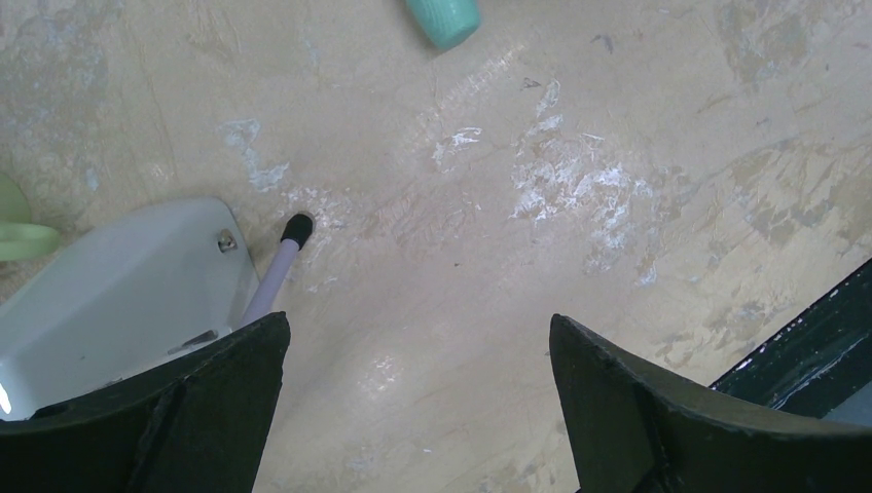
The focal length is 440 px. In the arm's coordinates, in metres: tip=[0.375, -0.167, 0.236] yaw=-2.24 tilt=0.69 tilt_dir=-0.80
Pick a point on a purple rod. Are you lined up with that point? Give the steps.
Purple rod: pixel (271, 281)
Going straight down, the gripper lands at: (402, 238)
Error right in the picture: about -0.091 m
Error up in the picture: about -0.022 m
Picture right, in the arm's axes = (cos(yaw), sin(yaw)) = (cos(-2.24), sin(-2.24)) = (-0.620, -0.784)
Picture up, in the arm's axes = (-sin(yaw), cos(yaw)) = (0.784, -0.620)
Move = error right * picture right + error up * picture up = -0.091 * (-0.620, -0.784) + (-0.022) * (0.784, -0.620) = (0.039, 0.085) m
Target = tip + move = (0.375, -0.167) + (0.039, 0.085) = (0.414, -0.082) m
Distance to move = sqrt(0.039^2 + 0.085^2) = 0.094 m
Lined up (within 0.02 m)? 0.094 >= 0.02, so no
